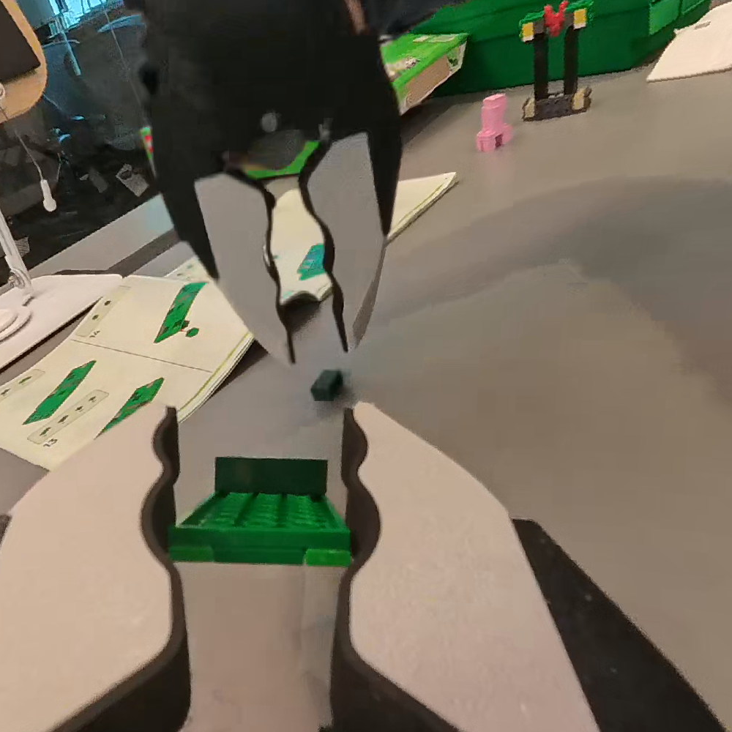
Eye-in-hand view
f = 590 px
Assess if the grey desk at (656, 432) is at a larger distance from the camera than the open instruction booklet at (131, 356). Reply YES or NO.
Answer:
NO
